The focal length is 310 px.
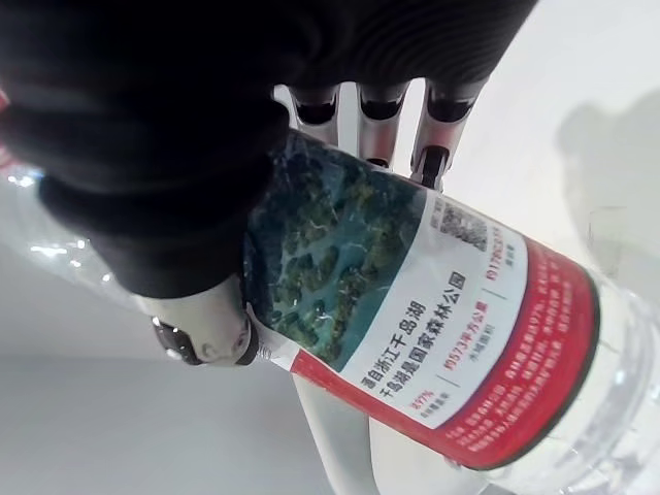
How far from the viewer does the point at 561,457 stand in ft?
0.244

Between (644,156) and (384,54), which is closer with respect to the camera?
(384,54)

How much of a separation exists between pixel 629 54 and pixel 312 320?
0.627 feet

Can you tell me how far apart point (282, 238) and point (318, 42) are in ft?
0.130

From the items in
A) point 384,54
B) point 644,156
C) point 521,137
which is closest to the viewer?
point 384,54

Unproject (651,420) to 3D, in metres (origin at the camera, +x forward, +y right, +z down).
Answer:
(0.075, 0.082, 0.040)

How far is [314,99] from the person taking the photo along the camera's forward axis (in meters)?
0.121

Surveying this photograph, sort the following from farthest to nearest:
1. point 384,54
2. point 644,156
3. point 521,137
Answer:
point 521,137 → point 644,156 → point 384,54

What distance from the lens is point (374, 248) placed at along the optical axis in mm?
72

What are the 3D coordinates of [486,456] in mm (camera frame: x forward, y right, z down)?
(77, 41, 49)

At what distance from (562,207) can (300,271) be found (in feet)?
0.556

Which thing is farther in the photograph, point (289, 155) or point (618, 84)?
point (618, 84)

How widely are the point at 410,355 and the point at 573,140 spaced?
0.173 m

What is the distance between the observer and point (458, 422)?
7.5 centimetres

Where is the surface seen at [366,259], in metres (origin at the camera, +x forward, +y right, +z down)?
(0.072, 0.010, 0.000)

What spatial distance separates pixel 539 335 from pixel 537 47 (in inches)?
8.56

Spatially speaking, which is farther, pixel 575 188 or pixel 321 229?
pixel 575 188

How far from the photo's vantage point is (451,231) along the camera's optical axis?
0.076 metres

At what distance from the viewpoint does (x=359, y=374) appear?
78mm

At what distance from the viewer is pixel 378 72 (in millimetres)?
68

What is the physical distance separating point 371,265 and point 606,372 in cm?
6.3

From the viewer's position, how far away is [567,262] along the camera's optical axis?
0.265ft

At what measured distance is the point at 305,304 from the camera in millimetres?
79
